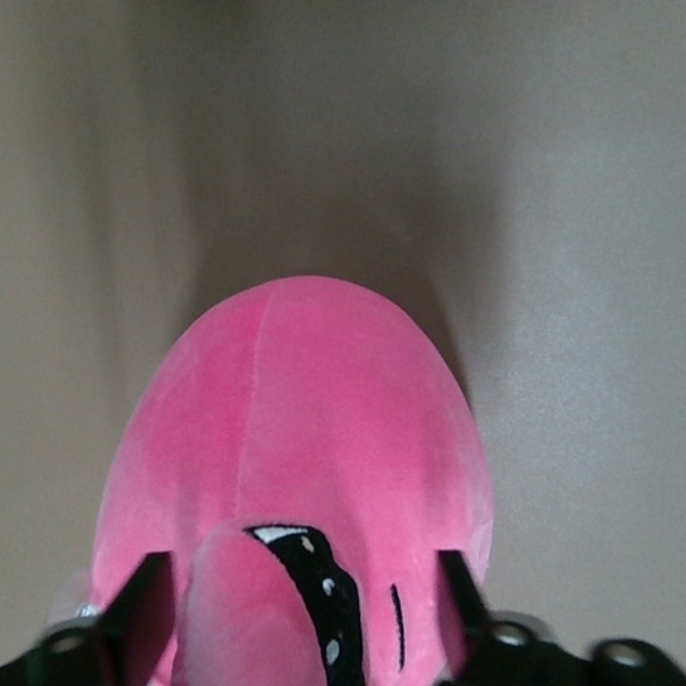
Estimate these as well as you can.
Q1. Could you tell me the side and height adjustment to line the gripper up with the toy seen at column 301, row 456 (centimetres)? A rough figure will do. Spell it out.
A1. Zero centimetres left, three centimetres up.

Q2. The ear seen at column 247, row 661 — depth (centimetres)? A rough figure will do. Spell it out.
A2. Eleven centimetres.

